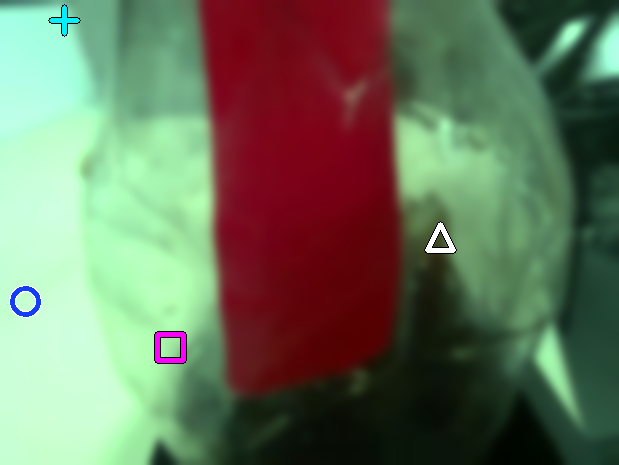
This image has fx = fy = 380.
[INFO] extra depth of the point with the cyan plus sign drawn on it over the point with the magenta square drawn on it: 656 millimeters.
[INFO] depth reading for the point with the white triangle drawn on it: 110 millimeters.
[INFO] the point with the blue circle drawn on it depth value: 312 millimeters.
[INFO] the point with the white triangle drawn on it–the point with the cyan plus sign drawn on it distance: 989 millimeters.
